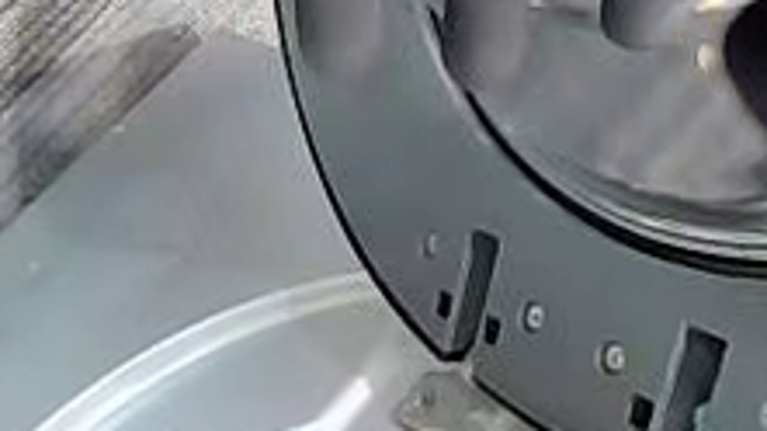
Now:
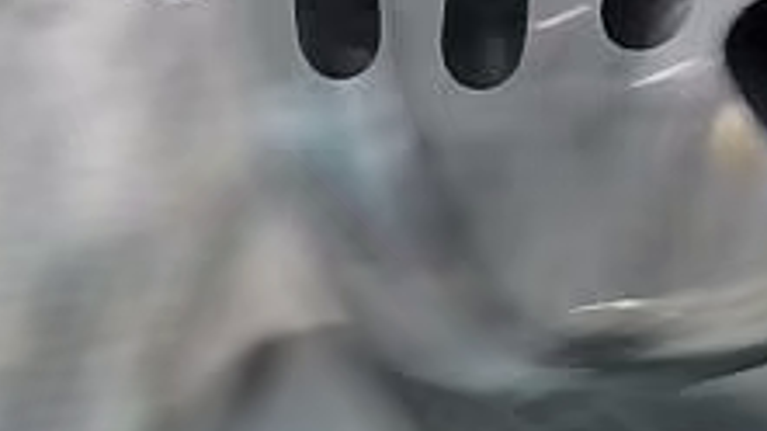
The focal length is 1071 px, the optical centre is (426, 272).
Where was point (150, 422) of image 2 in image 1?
[24, 70]
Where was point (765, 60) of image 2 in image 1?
on the gripper
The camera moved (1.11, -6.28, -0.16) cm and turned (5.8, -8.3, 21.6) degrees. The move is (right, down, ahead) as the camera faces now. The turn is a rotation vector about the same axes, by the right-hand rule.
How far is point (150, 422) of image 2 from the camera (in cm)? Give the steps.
Match in image 1: (24, 70)
Lens distortion: small
Without the rotation = (24, 70) rotated by (-5.8, 8.3, -21.6) degrees = (169, 310)
Shift in y = 310 - 422 = -112 px
Pixels from centre = 310 - 272 = 38 px
Depth = (focal length * move down - pixels from centre * move ahead) / shift = (1071 * (-6.28) - 38 * (-0.16)) / (-112) = (-6725.88 - (-6.08)) / (-112) = -6719.8 / (-112) = 60.0 cm
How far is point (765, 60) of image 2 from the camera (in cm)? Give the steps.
Match in image 1: it moves with the camera, so can't triangulate
Depth by eye: about 6.4 cm
